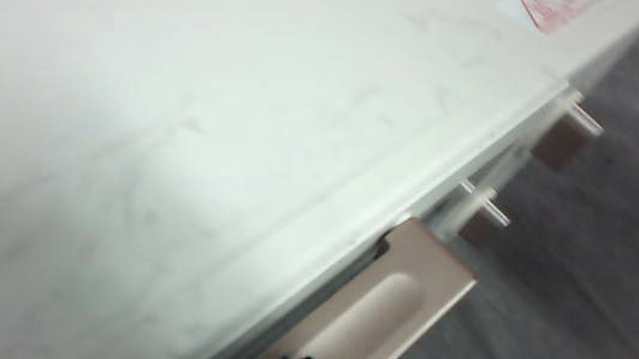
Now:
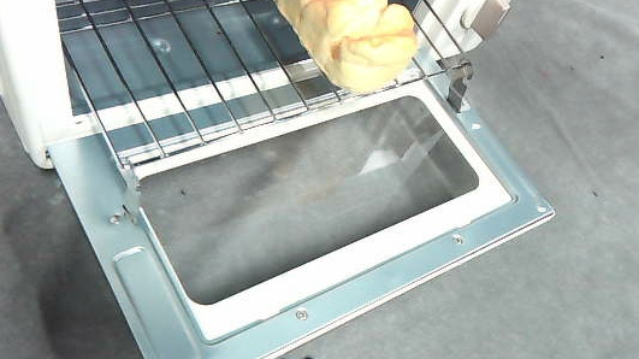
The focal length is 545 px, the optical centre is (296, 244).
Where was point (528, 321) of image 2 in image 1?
out of view
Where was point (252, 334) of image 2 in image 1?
out of view
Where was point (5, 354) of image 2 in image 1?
out of view
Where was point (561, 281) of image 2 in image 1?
out of view
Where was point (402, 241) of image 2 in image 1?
out of view
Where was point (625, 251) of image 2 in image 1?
out of view
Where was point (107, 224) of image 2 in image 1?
out of view
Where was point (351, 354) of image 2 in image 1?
out of view
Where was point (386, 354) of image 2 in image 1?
out of view
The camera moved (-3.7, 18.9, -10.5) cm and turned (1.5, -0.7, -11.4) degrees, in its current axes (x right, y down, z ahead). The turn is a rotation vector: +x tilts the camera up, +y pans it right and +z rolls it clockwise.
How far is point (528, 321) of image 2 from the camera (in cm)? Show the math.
In image 1: out of view, so can't triangulate
Estimated depth ≈ 39.0 cm
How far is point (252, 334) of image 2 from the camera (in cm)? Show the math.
In image 1: out of view, so can't triangulate
Estimated depth ≈ 29.0 cm
